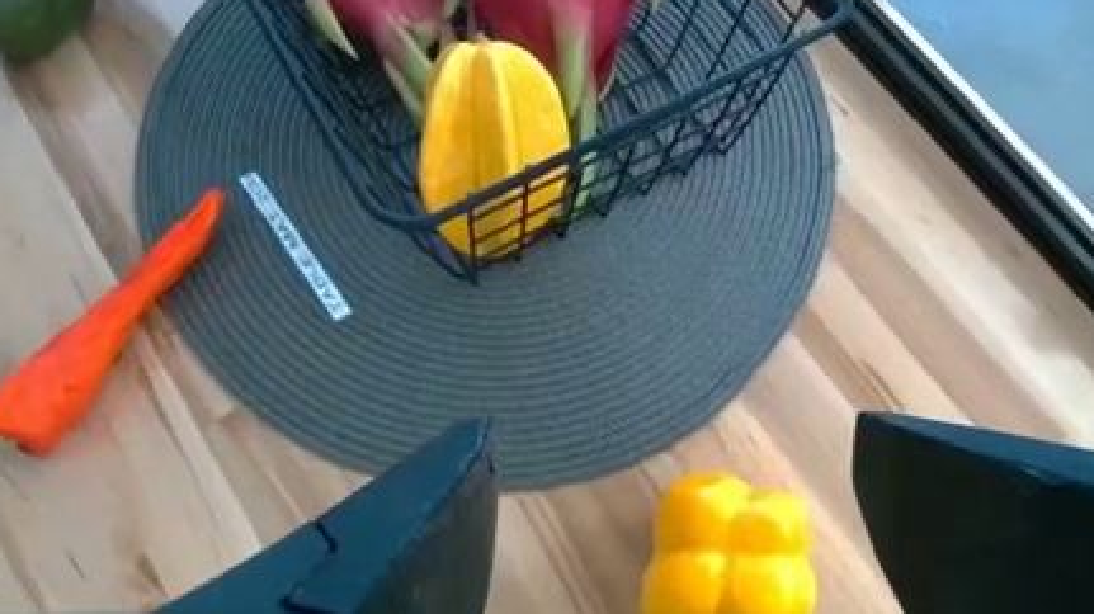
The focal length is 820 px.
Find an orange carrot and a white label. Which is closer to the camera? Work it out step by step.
Orange carrot: pixel (44, 394), depth ≈ 36.3 cm
White label: pixel (303, 257), depth ≈ 42.1 cm
Depths: 36.3 < 42.1
Closer to the camera: orange carrot
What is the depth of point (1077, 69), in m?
1.708
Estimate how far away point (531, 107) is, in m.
0.382
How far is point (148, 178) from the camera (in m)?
0.431
